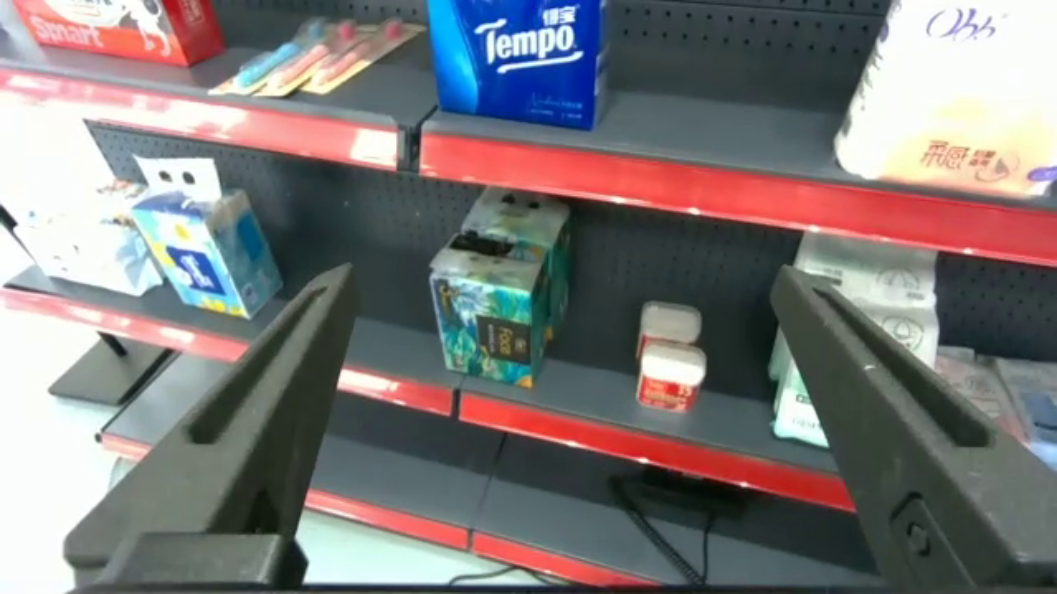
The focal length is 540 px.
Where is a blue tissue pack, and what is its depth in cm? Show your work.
Pixel: (519, 48)
Edge pixels: (435, 64), (606, 64)
Size in the image = 606 - 435 = 171 px
Real size ≈ 15.8 cm
Depth = focal length * real size / size in the image = 540 * 15.8 / 171 = 49.9 cm
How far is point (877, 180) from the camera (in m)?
0.436
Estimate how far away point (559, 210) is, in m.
0.762
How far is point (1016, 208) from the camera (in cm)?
40.8
